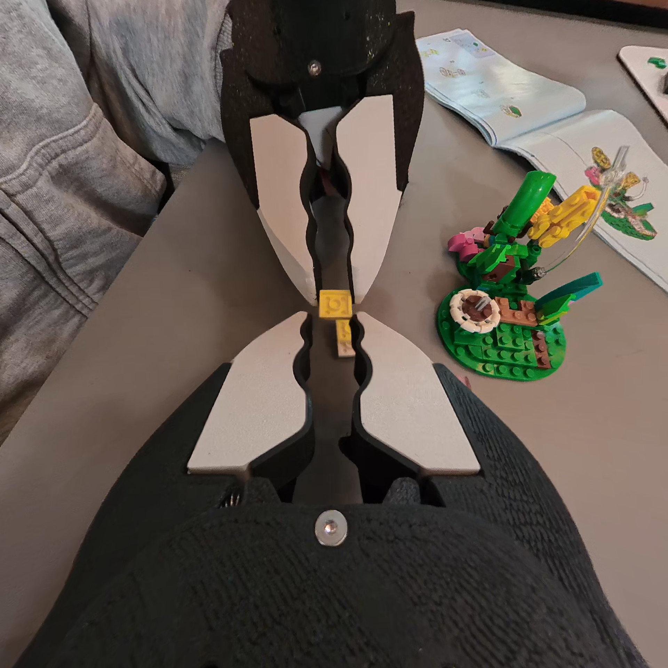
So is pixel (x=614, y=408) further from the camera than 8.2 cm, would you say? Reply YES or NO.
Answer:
YES
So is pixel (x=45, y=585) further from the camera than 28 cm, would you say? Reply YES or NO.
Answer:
NO
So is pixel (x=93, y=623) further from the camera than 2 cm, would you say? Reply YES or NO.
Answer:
YES
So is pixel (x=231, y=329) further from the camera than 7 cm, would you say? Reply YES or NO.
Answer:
YES
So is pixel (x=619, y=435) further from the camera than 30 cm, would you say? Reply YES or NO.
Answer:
NO
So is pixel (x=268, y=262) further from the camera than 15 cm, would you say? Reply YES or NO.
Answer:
YES
